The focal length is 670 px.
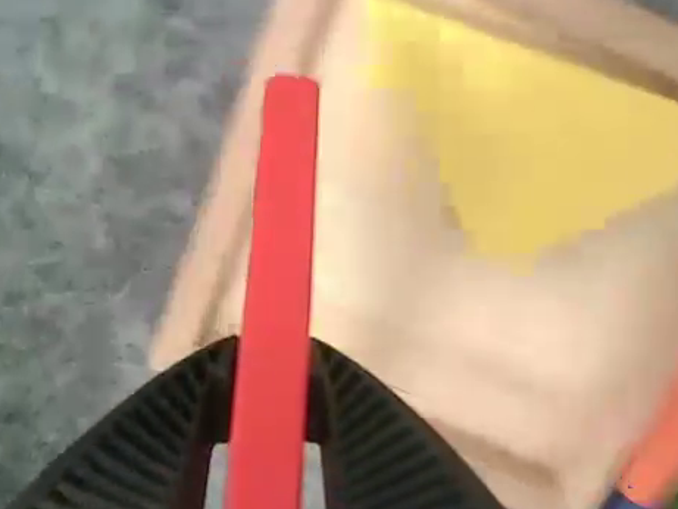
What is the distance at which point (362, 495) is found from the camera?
88 millimetres

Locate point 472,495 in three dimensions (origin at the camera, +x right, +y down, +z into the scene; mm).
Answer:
(17, 31, 89)

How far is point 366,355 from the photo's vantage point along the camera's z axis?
17.5cm

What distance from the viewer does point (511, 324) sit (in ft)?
0.565

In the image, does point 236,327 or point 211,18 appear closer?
point 211,18

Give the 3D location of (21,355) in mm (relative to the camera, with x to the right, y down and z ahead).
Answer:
(-86, 28, 177)

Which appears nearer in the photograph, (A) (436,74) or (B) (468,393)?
(A) (436,74)

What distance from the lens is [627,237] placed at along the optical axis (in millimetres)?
164

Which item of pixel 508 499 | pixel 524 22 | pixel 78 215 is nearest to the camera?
pixel 524 22

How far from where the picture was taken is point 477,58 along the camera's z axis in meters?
0.143

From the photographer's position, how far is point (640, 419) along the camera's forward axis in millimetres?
174

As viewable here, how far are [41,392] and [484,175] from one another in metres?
0.131

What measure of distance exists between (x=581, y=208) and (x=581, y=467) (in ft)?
0.234

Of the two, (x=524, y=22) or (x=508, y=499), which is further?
(x=508, y=499)

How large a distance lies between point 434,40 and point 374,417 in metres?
0.081

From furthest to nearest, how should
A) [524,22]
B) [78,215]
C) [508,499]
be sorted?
1. [508,499]
2. [78,215]
3. [524,22]

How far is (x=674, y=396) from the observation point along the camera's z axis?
0.563 ft

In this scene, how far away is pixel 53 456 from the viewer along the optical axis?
0.619 ft

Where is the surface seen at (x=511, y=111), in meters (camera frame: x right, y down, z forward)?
(0.037, -0.031, 0.146)

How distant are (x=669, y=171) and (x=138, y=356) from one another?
13.6 cm

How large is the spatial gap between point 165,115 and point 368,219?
2.16 inches

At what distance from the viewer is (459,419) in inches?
7.14

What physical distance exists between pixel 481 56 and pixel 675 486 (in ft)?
0.408
